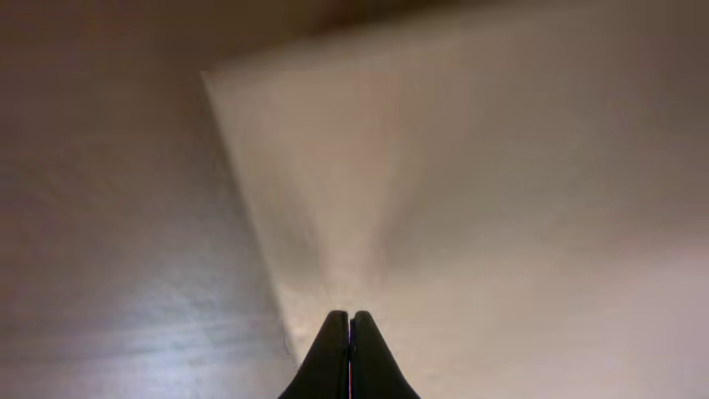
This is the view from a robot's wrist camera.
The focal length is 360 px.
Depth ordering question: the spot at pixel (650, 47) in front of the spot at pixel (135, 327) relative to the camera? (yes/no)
yes

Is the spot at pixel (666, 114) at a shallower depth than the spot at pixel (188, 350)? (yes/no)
yes

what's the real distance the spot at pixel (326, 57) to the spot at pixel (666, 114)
about 0.186 m

